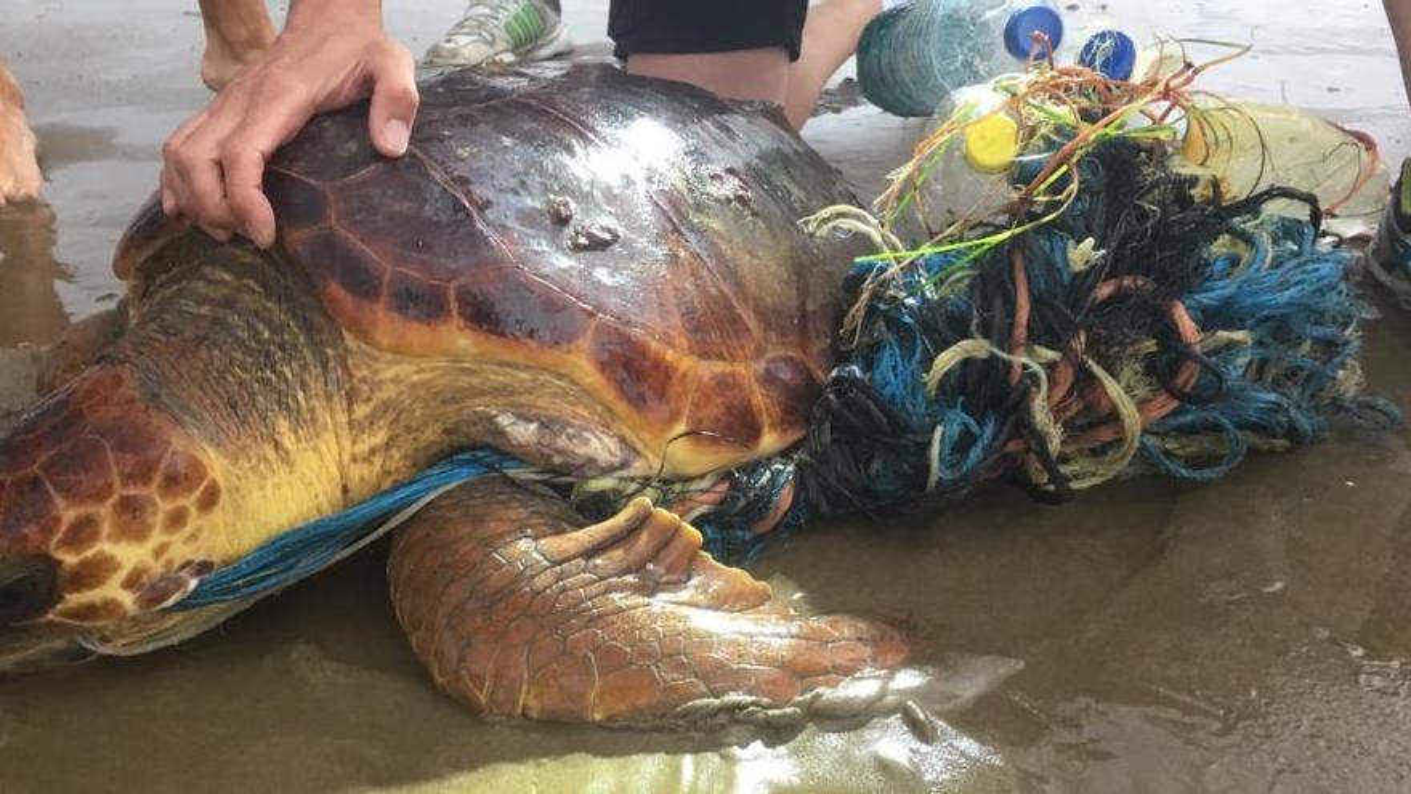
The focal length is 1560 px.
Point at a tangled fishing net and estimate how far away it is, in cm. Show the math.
Location: (1076, 320)
Edge pixels: (701, 517), (1374, 166)
Apparent size = √((1374 − 701)² + (517 − 166)²) = 759 px
Real size ≈ 52.0 cm
Distance = focal length × real size / apparent size = 1560 × 52.0 / 759 = 106.9 cm
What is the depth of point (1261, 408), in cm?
107.6
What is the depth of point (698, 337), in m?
1.029
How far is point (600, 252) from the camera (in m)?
1.017
